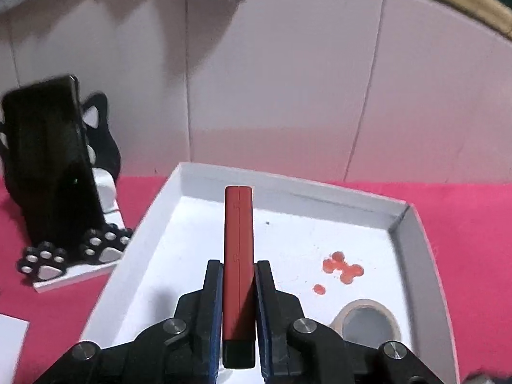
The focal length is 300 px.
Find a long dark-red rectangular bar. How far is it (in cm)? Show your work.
Pixel: (238, 265)
Edge pixels: (223, 277), (254, 277)
Size in pixels = 254 - 223 = 31 px
Actual size ≈ 1.2 cm
Depth = focal length · actual size / size in pixels = 300 · 1.2 / 31 = 11.6 cm
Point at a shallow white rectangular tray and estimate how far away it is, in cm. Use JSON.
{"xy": [426, 250], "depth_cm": 22.7}
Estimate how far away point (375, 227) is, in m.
0.29
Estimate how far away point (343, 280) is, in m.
0.24
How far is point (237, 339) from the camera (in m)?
0.10
